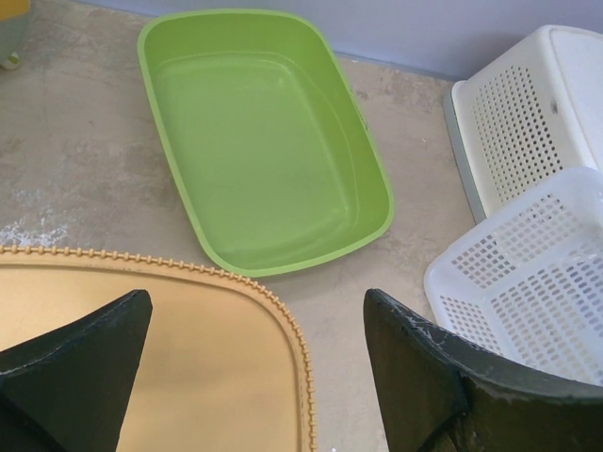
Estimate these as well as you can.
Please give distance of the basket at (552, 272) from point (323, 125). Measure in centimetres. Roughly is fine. The real-world distance between the basket at (552, 272) and point (323, 125) is approximately 38 cm.
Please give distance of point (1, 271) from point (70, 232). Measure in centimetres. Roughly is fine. The real-world distance between point (1, 271) and point (70, 232) is approximately 32 cm.
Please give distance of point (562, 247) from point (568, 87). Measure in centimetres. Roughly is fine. The real-world distance between point (562, 247) and point (568, 87) is approximately 23 cm.
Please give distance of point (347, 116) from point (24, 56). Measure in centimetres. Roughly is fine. The real-world distance between point (347, 116) and point (24, 56) is approximately 43 cm.
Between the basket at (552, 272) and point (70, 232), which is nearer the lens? Between point (70, 232) and the basket at (552, 272), the one closer to the camera is point (70, 232).
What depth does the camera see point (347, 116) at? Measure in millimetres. The camera sees point (347, 116) at a depth of 595 mm.
